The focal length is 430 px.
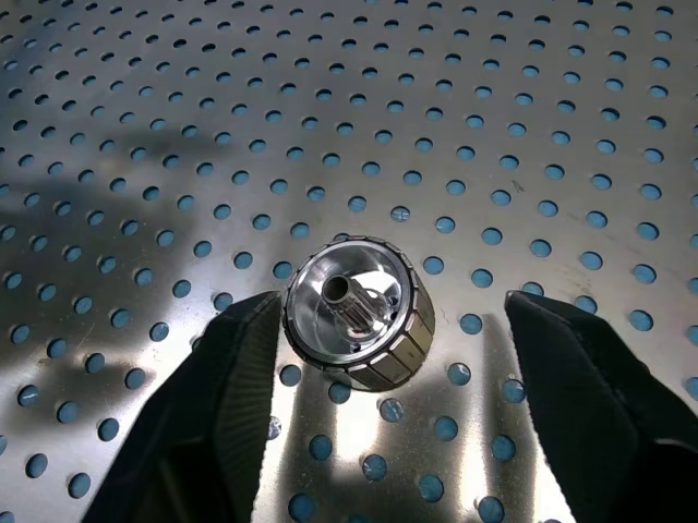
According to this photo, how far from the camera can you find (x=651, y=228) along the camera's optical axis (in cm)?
14.4

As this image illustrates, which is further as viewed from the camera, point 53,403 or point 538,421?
point 53,403

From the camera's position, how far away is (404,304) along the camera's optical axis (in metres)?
0.104

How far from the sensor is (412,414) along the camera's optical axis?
12.4 cm

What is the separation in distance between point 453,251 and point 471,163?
0.039 m

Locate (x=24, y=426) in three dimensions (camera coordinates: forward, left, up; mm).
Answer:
(135, 100, -51)

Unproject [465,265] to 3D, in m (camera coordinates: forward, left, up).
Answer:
(0.142, -0.040, 0.000)

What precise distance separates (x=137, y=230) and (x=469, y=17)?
17.0 cm

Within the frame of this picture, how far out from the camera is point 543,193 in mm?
153

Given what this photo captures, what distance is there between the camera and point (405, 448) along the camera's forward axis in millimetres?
121

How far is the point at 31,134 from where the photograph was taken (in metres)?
0.193

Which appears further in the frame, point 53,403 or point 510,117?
point 510,117

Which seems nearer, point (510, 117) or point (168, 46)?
point (510, 117)

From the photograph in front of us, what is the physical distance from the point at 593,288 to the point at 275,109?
5.49 inches

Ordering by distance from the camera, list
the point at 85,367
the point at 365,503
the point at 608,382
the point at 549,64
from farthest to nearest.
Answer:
the point at 549,64 → the point at 85,367 → the point at 365,503 → the point at 608,382

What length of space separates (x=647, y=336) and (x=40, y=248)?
0.705 feet

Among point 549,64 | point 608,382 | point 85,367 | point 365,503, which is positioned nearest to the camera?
point 608,382

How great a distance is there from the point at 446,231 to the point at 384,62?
87 mm

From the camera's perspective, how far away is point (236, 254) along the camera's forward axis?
0.154 metres

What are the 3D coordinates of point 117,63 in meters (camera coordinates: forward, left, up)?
(0.209, 0.111, 0.099)

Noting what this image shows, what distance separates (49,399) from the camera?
139 millimetres

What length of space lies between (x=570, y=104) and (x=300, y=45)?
0.395 feet

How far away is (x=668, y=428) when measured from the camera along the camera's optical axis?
5.8 centimetres
